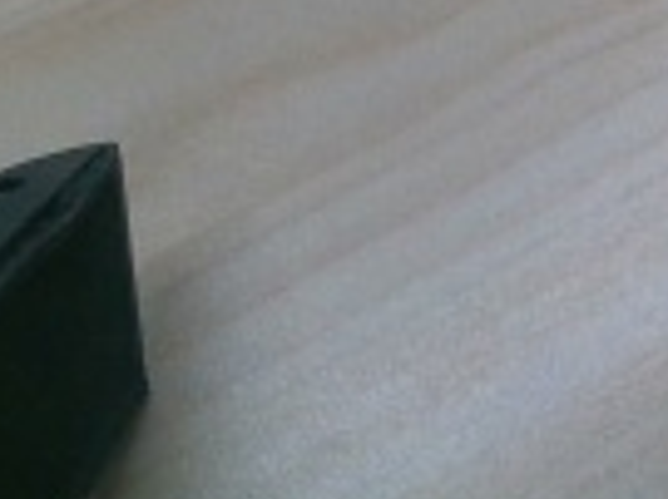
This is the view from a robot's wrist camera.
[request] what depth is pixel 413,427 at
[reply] 100 mm.
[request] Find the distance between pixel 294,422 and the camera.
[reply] 102 mm.
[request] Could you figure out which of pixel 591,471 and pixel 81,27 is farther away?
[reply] Pixel 81,27.
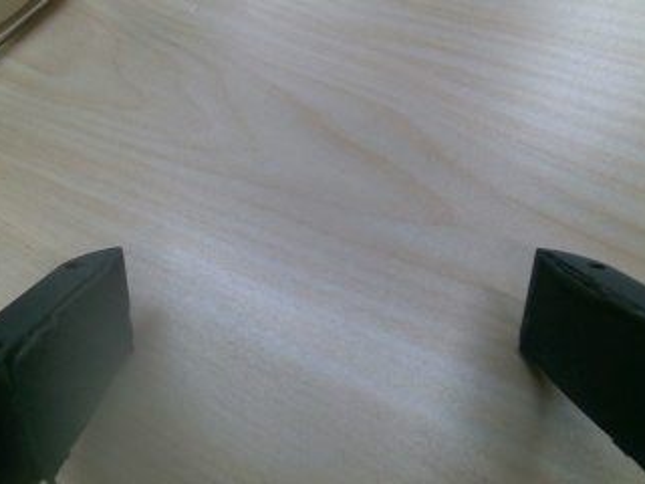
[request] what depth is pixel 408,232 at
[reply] 131 mm.
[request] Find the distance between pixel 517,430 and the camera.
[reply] 109 mm.
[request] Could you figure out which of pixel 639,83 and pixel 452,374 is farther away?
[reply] Pixel 639,83.
